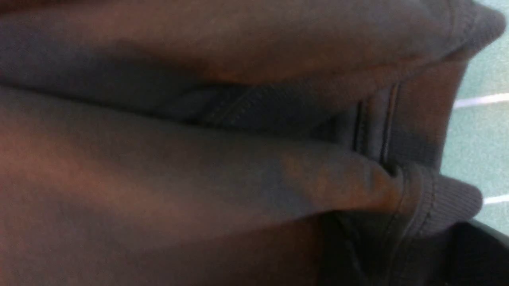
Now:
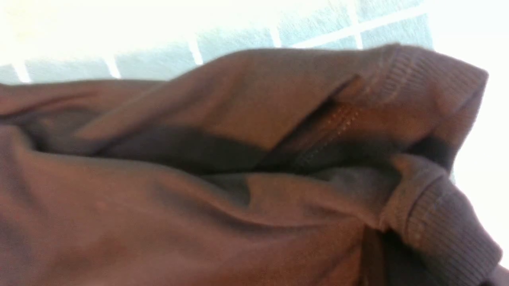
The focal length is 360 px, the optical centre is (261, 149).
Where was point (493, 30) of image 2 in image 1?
out of view
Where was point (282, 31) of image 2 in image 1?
out of view
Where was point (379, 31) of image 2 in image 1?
out of view
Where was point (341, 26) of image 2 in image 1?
out of view
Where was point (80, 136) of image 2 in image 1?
out of view
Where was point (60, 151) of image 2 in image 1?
out of view
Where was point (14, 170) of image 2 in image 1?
out of view
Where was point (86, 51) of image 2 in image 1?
out of view
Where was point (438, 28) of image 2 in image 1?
out of view
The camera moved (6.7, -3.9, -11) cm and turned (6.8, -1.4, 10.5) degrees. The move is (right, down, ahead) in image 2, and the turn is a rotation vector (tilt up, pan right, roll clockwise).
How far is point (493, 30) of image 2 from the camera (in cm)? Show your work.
In image 1: out of view, so can't triangulate
Estimated depth ≈ 22.4 cm
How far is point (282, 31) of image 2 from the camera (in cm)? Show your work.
In image 1: out of view, so can't triangulate
Estimated depth ≈ 21.1 cm
